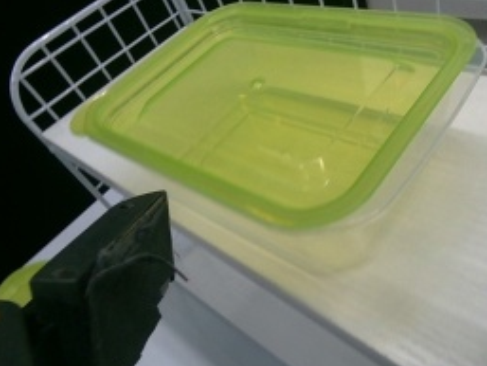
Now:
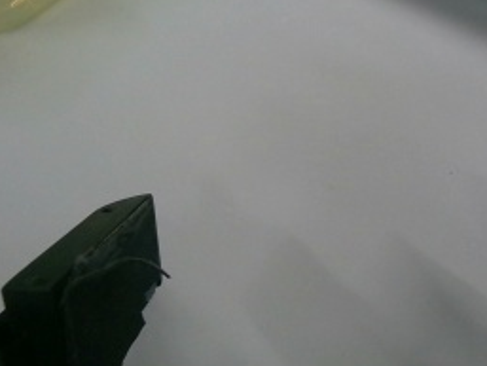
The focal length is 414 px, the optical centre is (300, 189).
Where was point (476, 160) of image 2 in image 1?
out of view
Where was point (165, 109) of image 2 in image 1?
out of view
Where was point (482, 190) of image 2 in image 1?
out of view
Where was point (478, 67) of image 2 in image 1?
out of view
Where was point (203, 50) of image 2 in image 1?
out of view
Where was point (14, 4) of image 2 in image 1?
out of view
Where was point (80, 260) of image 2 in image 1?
on the gripper
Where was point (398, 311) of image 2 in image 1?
out of view
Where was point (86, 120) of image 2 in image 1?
out of view
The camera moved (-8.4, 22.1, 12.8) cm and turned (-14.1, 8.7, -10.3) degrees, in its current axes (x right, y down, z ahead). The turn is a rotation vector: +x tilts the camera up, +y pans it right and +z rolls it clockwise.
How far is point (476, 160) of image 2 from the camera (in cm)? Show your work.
In image 1: out of view, so can't triangulate
Estimated depth: about 14.4 cm
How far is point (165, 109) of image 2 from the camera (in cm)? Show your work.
In image 1: out of view, so can't triangulate
Estimated depth: about 16.2 cm
